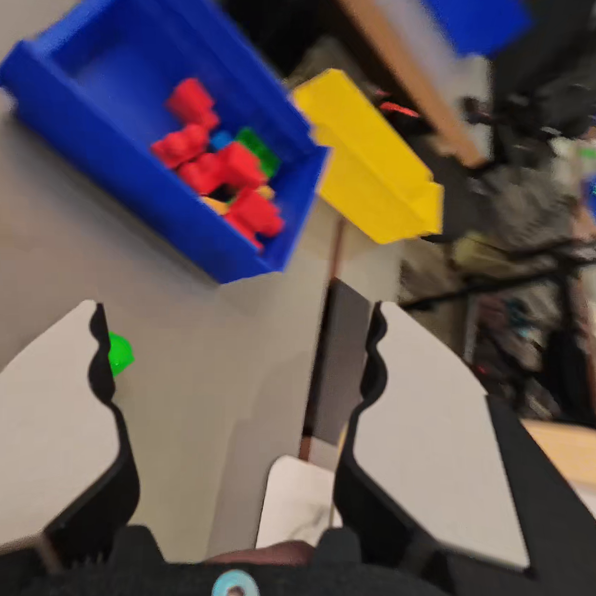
1. What's the length of the vector from the spot at pixel (176, 529) to the spot at pixel (167, 184), in mm?
around 329 mm
2. Estimate the distance that separates the spot at pixel (112, 246) and the spot at pixel (160, 153). Use mm.
around 125 mm
3. the depth at the spot at pixel (298, 296), in mm?
around 567 mm
4. How far off is the spot at pixel (298, 296) from the spot at pixel (202, 209), in mm?
around 241 mm
5. Let me know the depth of the spot at pixel (167, 184). Use mm.
around 343 mm
